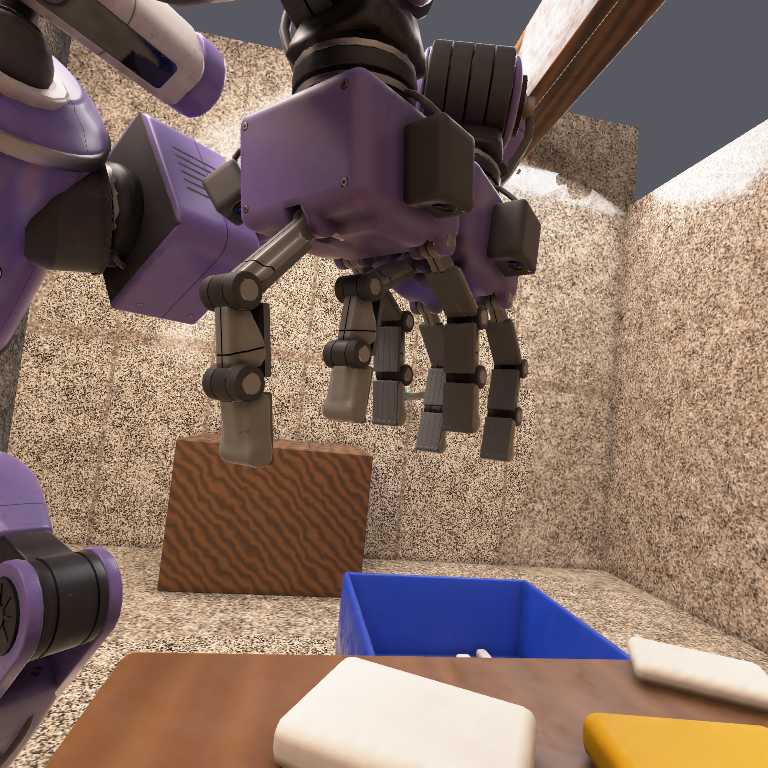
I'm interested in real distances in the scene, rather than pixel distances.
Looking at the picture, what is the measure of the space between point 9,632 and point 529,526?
2236mm

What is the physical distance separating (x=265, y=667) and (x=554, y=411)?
2239 mm

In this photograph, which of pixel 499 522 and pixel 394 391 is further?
pixel 499 522

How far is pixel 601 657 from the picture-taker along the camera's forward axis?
1.007 metres

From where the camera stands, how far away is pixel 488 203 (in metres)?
0.294

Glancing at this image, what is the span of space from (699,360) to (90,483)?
2541mm

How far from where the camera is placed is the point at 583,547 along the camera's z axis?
2.403 meters

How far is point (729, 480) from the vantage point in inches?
69.98

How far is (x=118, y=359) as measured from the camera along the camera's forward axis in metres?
2.083

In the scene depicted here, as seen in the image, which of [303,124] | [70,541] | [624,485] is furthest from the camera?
[624,485]

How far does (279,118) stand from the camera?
22.1 cm

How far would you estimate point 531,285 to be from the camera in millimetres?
2437

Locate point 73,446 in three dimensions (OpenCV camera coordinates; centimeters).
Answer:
(-128.8, 25.9, 203.3)

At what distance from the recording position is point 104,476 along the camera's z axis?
6.715 ft

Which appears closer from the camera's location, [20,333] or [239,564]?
[239,564]

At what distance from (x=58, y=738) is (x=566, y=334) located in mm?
2347

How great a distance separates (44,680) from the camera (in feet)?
1.662

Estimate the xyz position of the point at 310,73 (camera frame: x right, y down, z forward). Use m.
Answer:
(-0.034, -0.144, 0.228)

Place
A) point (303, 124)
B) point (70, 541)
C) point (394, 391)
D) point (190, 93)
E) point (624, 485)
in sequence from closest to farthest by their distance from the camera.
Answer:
point (303, 124), point (394, 391), point (190, 93), point (70, 541), point (624, 485)

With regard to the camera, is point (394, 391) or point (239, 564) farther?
point (239, 564)

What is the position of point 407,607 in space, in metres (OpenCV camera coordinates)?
(0.062, 0.593, 1.300)

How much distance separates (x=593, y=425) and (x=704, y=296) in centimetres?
77.3

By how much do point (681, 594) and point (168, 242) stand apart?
7.296ft
